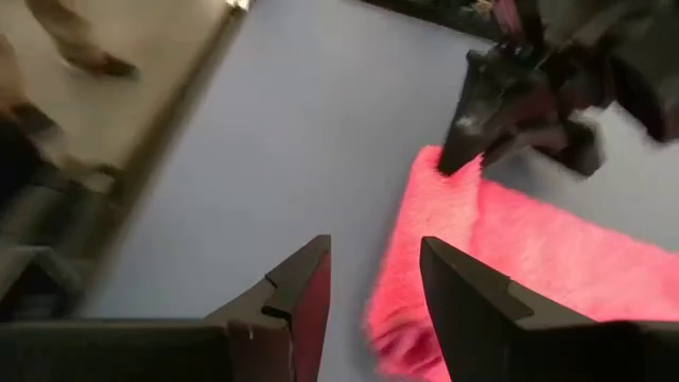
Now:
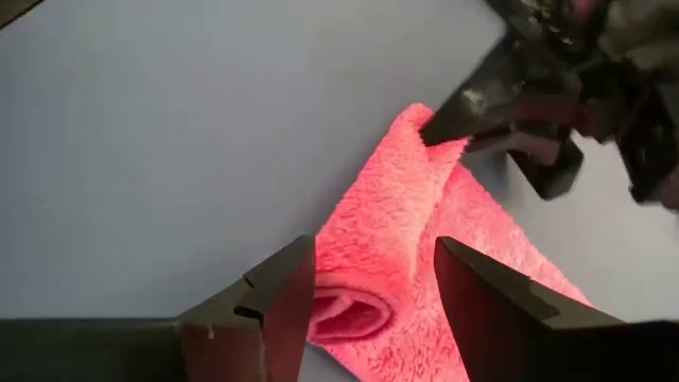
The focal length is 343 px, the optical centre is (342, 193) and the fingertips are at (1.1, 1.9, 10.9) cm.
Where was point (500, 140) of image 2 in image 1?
[509, 145]
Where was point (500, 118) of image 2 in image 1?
[497, 127]
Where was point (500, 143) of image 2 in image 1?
[512, 147]
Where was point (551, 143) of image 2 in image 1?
[554, 130]
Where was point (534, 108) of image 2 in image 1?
[521, 109]
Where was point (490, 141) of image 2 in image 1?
[501, 149]
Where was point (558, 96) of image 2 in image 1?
[533, 92]
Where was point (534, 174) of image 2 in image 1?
[562, 158]
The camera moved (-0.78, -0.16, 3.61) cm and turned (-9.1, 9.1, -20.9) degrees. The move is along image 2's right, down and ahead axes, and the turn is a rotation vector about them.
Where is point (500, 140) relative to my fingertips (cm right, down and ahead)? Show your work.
Same point in image 1: (509, 145)
Lens distortion: small
With the camera's turn undone = (509, 145) rotated by (9.1, -9.1, 20.9) degrees = (465, 145)
Shift in x = 465 - 500 = -35 px
Pixels from centre = 465 - 342 = 123 px
Depth = (focal length * move right - pixels from centre * move ahead) / shift = (343 * (-0.78) - 123 * 3.61) / (-35) = (-267.54 - 444.03) / (-35) = -711.57 / (-35) = 20.3 cm
Right of the camera = (x - centre x) * depth / focal length = (500 - 342) * 20.3 / 343 = 9.4 cm
Down from the camera = (y - centre y) * depth / focal length = (140 - 193) * 20.3 / 343 = -3.1 cm
From the fingertips = (right, down, depth) - fingertips = (9.4, -3.1, 20.3) - (1.1, 1.9, 10.9) = (8.3, -5.0, 9.4) cm
If I closed now, would that point be between the fingertips? no
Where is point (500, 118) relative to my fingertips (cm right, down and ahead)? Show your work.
Same point in image 1: (497, 127)
Lens distortion: small
With the camera's turn undone = (497, 127) rotated by (9.1, -9.1, 20.9) degrees = (462, 125)
Shift in x = 462 - 500 = -38 px
Pixels from centre = 462 - 342 = 120 px
Depth = (focal length * move right - pixels from centre * move ahead) / shift = (343 * (-0.78) - 120 * 3.61) / (-38) = (-267.54 - 433.2) / (-38) = -700.74 / (-38) = 18.4 cm
Right of the camera = (x - centre x) * depth / focal length = (500 - 342) * 18.4 / 343 = 8.5 cm
Down from the camera = (y - centre y) * depth / focal length = (118 - 193) * 18.4 / 343 = -4.0 cm
From the fingertips = (right, down, depth) - fingertips = (8.5, -4.0, 18.4) - (1.1, 1.9, 10.9) = (7.4, -5.9, 7.5) cm
If I closed now, would that point be between the fingertips? no
